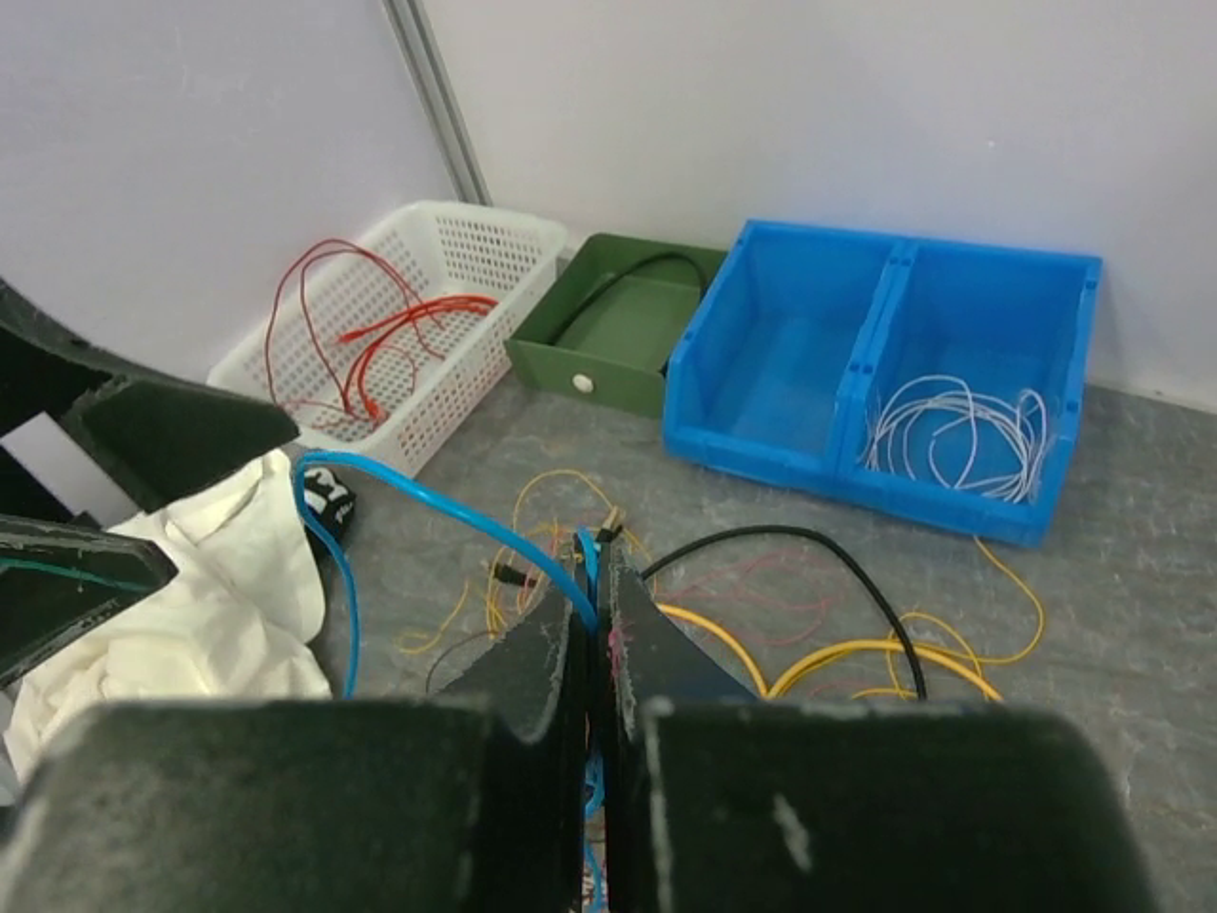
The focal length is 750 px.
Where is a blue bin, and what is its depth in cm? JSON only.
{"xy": [818, 322], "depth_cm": 76.3}
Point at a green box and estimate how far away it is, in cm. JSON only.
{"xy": [615, 343], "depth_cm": 81.4}
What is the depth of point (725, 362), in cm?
72.1
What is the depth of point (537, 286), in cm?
77.5
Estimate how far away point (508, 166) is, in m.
0.917
